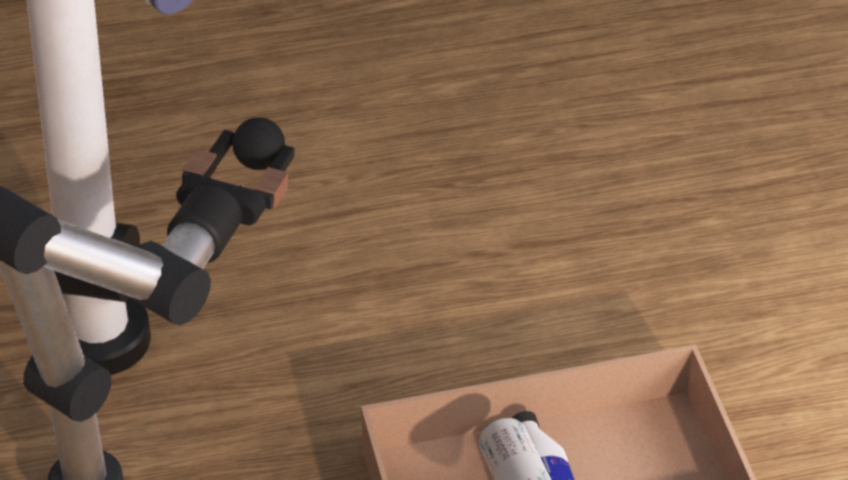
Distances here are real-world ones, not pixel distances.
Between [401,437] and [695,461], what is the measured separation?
324 mm

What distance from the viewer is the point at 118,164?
269.8cm

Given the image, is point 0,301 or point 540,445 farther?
point 0,301

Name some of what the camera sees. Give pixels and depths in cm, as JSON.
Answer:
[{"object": "ball", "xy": [257, 143], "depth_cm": 226.3}]

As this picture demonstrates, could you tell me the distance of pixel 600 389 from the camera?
2.380m

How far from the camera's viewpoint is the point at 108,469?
230.3cm

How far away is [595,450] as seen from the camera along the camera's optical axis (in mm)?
2360

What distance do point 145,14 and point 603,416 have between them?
3.035 ft

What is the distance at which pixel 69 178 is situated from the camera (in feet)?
7.456

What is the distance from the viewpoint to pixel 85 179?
2.277m

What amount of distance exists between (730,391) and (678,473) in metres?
0.140

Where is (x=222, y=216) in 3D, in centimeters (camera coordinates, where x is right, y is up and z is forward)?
(-20.3, 2.4, 215.8)

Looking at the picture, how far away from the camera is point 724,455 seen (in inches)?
91.25

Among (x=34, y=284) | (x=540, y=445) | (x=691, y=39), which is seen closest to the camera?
(x=34, y=284)

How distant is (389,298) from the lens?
2530 mm

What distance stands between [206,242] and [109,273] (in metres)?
0.128

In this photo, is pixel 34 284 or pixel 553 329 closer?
pixel 34 284

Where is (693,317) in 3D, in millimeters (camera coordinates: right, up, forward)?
(315, -91, 2506)
